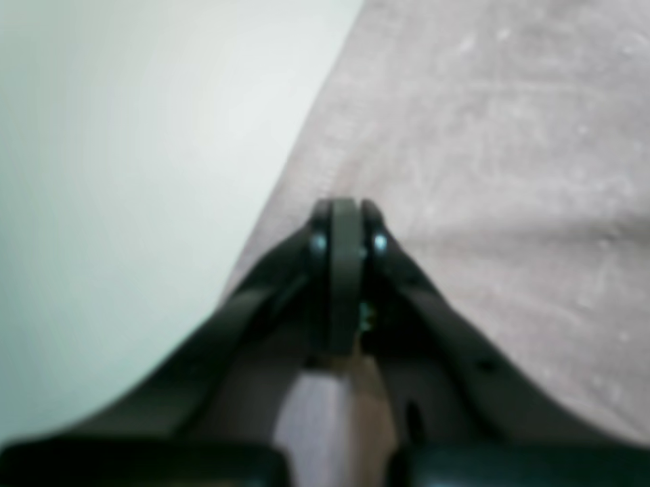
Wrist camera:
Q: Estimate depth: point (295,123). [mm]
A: Roughly 114 millimetres.
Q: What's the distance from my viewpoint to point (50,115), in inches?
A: Roughly 4.9 inches.
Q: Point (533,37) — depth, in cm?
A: Roughly 12.1 centimetres.
